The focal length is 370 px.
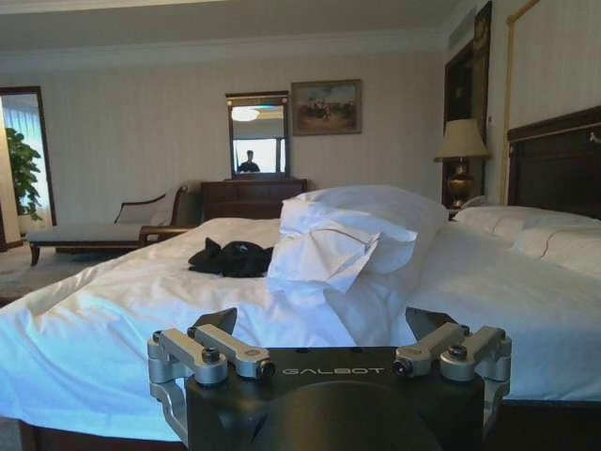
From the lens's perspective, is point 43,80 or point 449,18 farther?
point 43,80

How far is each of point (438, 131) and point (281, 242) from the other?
3.832 meters

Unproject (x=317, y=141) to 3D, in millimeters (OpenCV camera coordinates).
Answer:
(186, -1052, 4356)

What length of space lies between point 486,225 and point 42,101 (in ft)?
16.862

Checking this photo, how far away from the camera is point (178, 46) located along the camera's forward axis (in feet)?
14.131

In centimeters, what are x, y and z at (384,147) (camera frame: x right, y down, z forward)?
(96.0, -96.6, 431.0)

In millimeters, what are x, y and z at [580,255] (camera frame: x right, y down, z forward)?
(904, 78, 1192)

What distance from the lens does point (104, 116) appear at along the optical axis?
4496 millimetres

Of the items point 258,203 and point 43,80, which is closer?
point 258,203

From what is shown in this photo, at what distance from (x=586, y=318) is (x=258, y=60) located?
4.217m

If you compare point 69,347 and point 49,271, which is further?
point 49,271

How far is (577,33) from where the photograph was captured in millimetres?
1935

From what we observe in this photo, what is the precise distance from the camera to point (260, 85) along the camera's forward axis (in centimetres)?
430.9

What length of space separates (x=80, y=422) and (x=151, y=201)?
398.1cm

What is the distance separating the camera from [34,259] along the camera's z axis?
160.63 inches

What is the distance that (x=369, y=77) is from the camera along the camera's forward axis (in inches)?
165.73

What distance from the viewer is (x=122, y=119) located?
176.60 inches

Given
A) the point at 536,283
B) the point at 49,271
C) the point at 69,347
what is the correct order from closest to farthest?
the point at 69,347, the point at 536,283, the point at 49,271

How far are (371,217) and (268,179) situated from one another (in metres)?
3.110

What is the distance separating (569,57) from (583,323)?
183.3cm

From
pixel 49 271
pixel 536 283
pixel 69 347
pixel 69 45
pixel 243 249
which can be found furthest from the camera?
pixel 69 45

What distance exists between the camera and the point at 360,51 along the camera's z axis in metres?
4.176

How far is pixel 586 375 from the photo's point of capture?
0.827 meters
